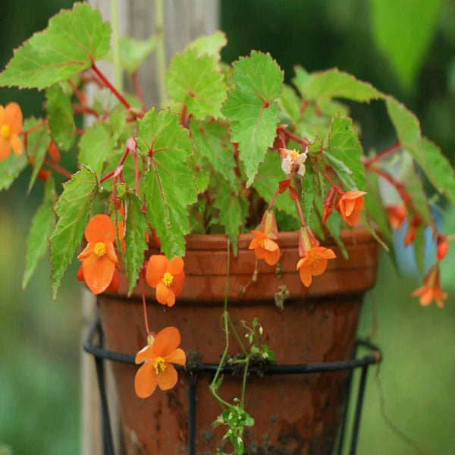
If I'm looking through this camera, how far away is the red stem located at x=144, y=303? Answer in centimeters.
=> About 71.4 centimeters.
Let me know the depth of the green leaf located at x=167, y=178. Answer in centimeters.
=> About 70.7 centimeters.
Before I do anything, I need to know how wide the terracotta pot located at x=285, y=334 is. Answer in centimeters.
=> About 20.3 centimeters.
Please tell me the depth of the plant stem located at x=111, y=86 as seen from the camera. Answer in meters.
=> About 0.804 meters.
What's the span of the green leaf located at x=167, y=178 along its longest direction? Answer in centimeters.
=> About 9.2 centimeters.
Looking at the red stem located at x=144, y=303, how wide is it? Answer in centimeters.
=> About 0.2 centimeters.
